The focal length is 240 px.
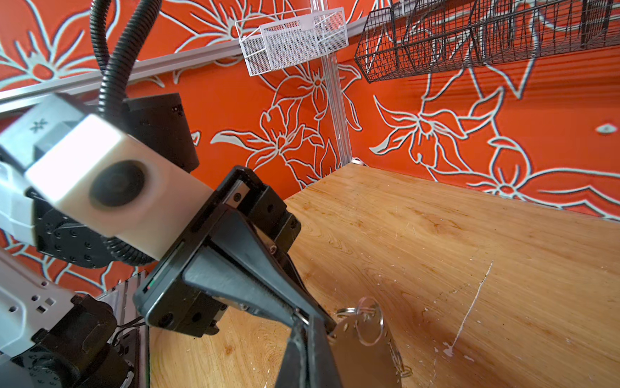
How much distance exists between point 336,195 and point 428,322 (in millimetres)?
425

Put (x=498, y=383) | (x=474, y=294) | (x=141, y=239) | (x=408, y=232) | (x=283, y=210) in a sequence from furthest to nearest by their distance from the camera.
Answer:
(x=408, y=232), (x=474, y=294), (x=498, y=383), (x=283, y=210), (x=141, y=239)

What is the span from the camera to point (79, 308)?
309mm

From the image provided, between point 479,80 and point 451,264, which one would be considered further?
point 479,80

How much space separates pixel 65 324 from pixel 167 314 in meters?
0.288

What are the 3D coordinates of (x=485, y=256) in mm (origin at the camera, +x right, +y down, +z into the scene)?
(294, 99, 404)

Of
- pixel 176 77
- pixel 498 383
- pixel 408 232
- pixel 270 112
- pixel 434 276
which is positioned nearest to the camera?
pixel 498 383

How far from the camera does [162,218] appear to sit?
0.131m

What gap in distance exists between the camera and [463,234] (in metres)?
0.457

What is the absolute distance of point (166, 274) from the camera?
0.132 m

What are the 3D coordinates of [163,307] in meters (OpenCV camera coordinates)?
(-0.079, 0.057, 0.127)

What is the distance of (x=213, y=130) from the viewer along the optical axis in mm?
663

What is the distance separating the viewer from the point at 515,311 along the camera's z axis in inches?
12.54

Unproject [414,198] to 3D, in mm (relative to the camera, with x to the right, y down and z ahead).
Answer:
(261, 11, 599)

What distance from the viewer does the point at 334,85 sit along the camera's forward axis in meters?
0.831

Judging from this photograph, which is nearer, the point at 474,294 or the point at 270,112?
the point at 474,294

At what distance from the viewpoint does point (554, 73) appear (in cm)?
41.1

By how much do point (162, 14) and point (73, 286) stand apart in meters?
0.638

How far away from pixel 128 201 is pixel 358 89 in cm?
78.5

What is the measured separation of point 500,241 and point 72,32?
2.956 feet

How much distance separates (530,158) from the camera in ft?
1.589

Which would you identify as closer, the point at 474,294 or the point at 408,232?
the point at 474,294

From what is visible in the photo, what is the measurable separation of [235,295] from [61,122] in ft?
0.312
